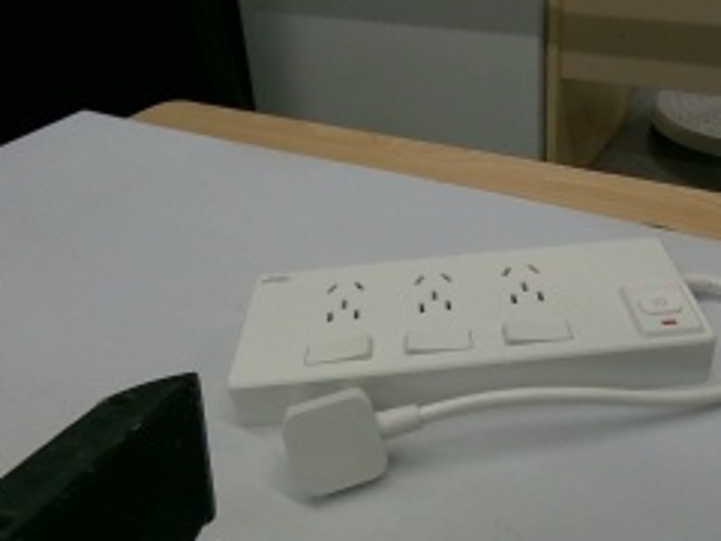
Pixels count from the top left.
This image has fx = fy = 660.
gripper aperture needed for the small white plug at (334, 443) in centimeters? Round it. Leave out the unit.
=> 4
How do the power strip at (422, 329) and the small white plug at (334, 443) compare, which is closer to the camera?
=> small white plug
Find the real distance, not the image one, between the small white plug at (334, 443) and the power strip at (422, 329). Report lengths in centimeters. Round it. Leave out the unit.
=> 7
